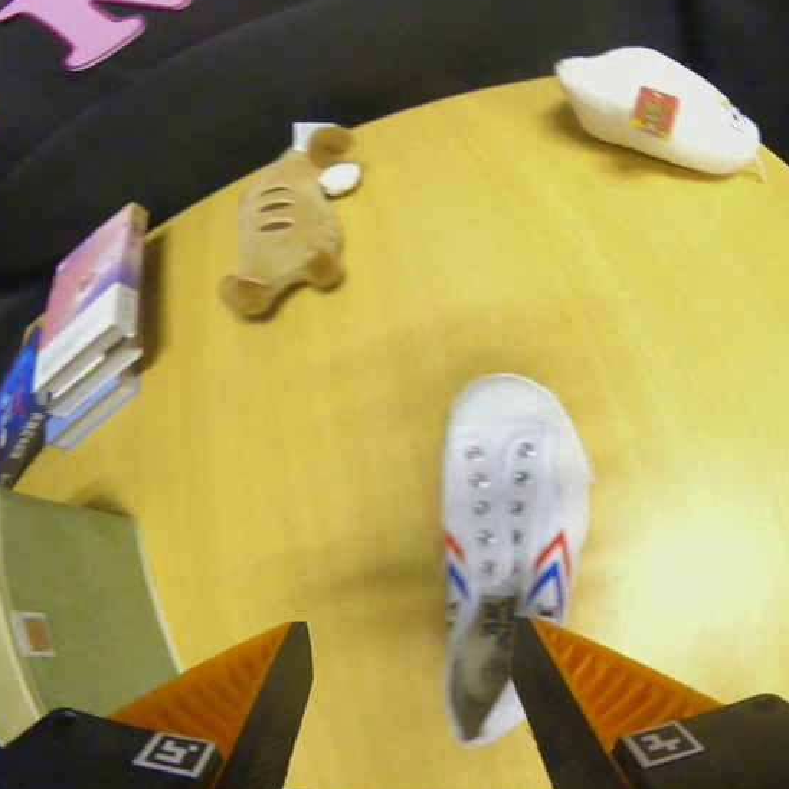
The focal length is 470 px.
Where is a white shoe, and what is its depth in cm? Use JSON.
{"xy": [514, 485], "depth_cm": 24.7}
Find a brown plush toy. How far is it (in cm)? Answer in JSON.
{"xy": [287, 226], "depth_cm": 37.9}
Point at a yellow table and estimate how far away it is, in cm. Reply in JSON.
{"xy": [745, 383], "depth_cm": 25.6}
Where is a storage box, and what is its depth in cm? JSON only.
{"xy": [68, 605], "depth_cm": 28.8}
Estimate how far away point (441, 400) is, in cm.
33.5
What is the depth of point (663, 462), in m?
0.27
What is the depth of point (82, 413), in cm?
46.5
